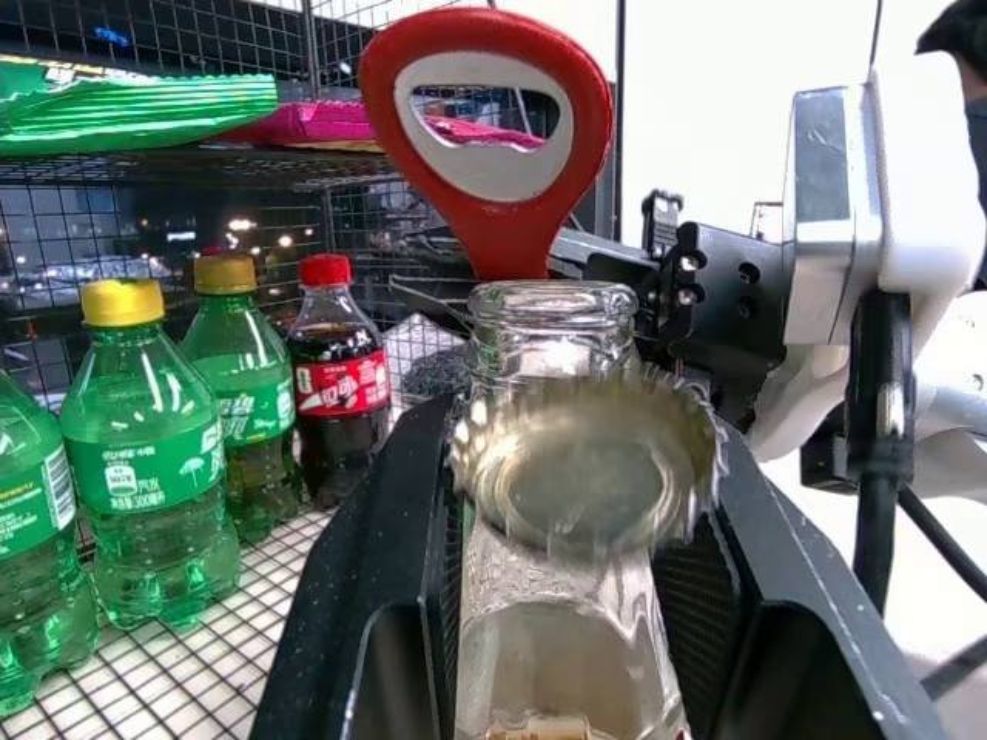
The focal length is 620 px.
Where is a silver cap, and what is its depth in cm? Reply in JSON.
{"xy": [588, 469], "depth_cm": 7.5}
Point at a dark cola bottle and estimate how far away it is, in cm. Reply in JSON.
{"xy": [333, 343], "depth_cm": 36.3}
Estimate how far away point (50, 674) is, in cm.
25.9
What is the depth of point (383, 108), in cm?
8.7
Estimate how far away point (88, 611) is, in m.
0.263
